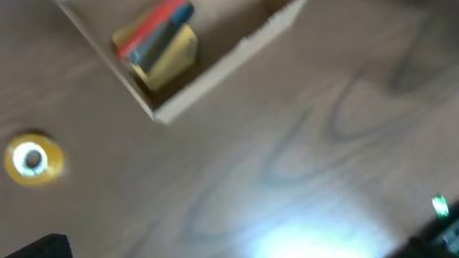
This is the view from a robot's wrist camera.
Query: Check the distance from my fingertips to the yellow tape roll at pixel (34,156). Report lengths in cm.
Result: 38.4cm, roughly.
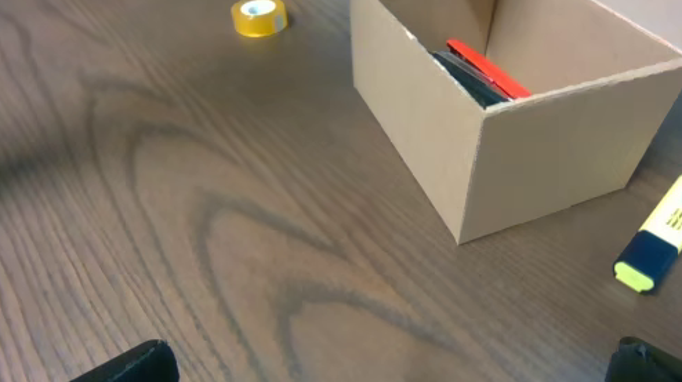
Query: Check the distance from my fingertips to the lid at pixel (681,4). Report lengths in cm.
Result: 37.3cm, roughly.
